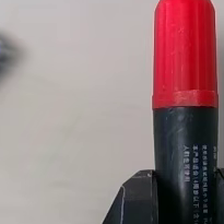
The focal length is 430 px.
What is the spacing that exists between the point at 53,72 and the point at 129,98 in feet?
0.111

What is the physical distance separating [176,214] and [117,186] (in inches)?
2.33

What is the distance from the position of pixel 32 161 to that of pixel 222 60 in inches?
3.45

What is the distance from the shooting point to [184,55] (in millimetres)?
121

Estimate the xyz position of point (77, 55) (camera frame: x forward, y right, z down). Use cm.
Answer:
(18.4, -1.4, -2.3)

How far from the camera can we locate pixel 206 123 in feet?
0.387

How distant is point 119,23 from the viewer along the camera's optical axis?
185 millimetres

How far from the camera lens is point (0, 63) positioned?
0.619ft

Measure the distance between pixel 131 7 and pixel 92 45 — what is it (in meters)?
0.023

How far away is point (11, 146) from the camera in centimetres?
17.9

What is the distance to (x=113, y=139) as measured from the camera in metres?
0.175

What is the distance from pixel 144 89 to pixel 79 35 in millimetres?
36

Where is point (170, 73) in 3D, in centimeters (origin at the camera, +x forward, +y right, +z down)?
(12.2, 1.7, -1.1)

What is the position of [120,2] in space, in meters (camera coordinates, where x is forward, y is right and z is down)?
(0.186, 0.004, -0.045)

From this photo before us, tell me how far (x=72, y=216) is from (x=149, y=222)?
0.266 ft

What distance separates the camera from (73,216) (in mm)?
170

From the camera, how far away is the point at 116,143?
6.85 inches

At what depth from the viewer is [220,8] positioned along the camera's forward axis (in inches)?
7.10
